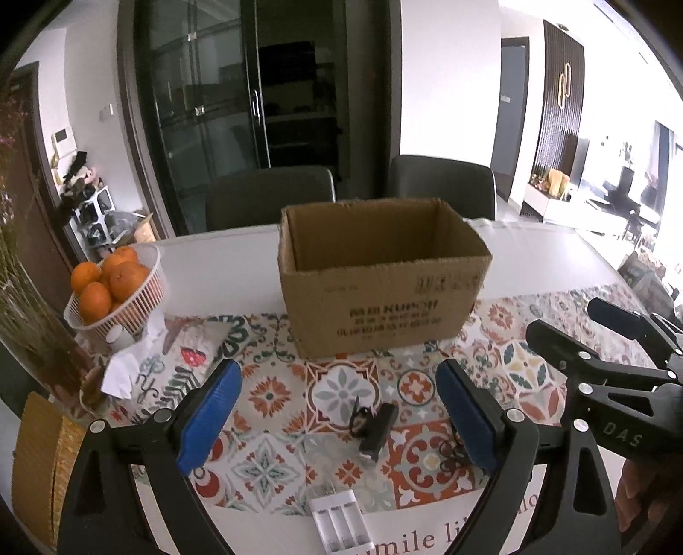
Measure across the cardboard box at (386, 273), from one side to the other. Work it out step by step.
Physical size ≈ 20.5 cm
Edge pixels: (377, 200), (396, 346)
Apparent size = √((396 − 377)² + (346 − 200)²) = 147 px
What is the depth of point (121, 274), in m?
0.330
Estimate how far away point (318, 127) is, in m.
1.438
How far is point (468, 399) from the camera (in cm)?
8.0
